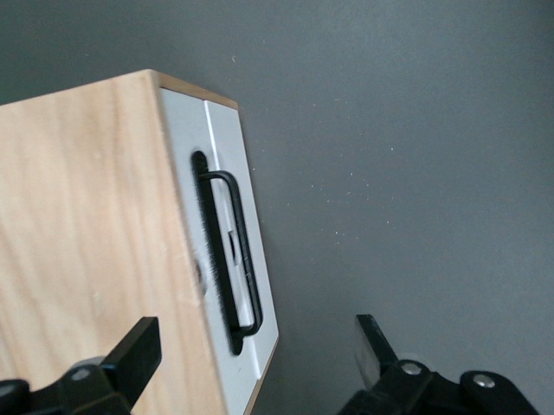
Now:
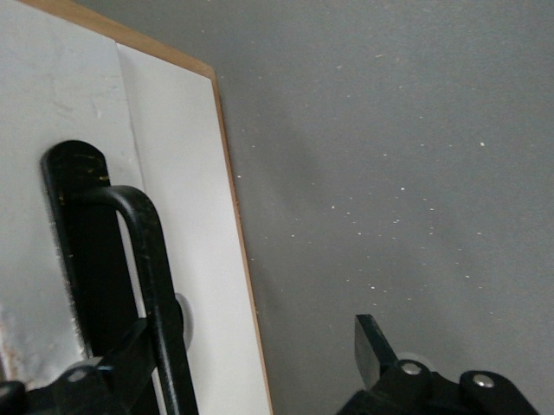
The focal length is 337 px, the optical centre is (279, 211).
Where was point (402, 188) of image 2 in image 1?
[353, 175]
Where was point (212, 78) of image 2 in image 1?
[237, 109]
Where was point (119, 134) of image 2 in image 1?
[208, 147]
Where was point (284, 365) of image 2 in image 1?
[283, 291]
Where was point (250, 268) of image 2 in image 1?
[261, 228]
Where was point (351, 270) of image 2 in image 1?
[325, 225]
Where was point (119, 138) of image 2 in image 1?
[208, 149]
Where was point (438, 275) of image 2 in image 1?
[374, 225]
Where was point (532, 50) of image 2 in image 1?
[416, 100]
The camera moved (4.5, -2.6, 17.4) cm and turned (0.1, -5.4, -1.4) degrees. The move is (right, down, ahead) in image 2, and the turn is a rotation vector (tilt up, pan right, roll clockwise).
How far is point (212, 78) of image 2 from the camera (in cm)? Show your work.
Same point in image 1: (237, 109)
Lens distortion: small
Corrected for the turn = (237, 109) rotated by (-0.1, 5.4, 1.4) degrees = (271, 110)
Shift in x = 271 - 212 = 59 px
Pixels from centre = 271 - 279 = -8 px
Depth = (focal length · move right - pixels from centre · move ahead) / shift = (337 · 4.5 - (-8) · 17.4) / 59 = (1516.5 - (-139.2)) / 59 = 1655.7 / 59 = 28.1 cm
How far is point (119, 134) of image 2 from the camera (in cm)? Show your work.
Same point in image 1: (208, 147)
Lens distortion: small
Corrected for the turn = (208, 147) rotated by (-0.1, 5.4, 1.4) degrees = (242, 147)
Shift in x = 242 - 119 = 123 px
Pixels from centre = 242 - 279 = -37 px
Depth = (focal length · move right - pixels from centre · move ahead) / shift = (337 · 4.5 - (-37) · 17.4) / 123 = (1516.5 - (-643.8)) / 123 = 2160.3 / 123 = 17.6 cm
